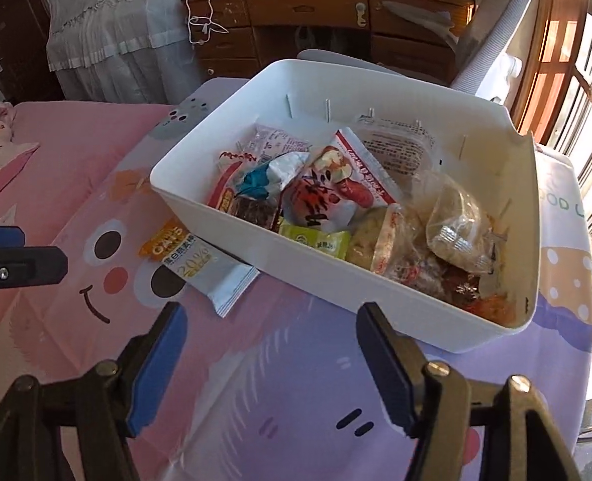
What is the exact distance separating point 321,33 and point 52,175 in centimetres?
135.6

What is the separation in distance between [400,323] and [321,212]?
0.11 metres

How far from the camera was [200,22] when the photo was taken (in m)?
1.05

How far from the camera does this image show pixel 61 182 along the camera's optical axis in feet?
2.08

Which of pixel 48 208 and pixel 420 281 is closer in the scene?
pixel 420 281

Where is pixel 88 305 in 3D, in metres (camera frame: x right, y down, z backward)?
(-0.228, 0.076, -0.280)

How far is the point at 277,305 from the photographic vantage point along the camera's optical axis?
262 mm

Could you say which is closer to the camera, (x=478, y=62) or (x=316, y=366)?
(x=316, y=366)

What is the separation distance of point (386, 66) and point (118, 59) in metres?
1.42

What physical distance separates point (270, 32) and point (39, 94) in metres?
2.32

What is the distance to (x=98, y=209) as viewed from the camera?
14.39 inches

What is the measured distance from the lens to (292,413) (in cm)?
21.0

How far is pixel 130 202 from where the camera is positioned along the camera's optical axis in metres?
0.36

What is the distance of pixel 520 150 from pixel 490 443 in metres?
0.30

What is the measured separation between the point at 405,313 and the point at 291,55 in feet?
4.99

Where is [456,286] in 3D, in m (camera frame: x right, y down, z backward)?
(0.122, 0.035, -0.208)

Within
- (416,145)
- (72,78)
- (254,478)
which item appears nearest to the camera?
(254,478)

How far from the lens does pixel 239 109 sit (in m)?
0.32

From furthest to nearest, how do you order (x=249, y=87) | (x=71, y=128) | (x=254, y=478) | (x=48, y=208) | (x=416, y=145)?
(x=71, y=128)
(x=48, y=208)
(x=249, y=87)
(x=416, y=145)
(x=254, y=478)

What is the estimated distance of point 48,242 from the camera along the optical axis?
51.8cm

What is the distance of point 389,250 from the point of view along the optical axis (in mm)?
208

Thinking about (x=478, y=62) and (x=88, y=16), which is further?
(x=88, y=16)

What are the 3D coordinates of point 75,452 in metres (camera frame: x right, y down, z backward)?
(-0.208, 0.213, -0.187)
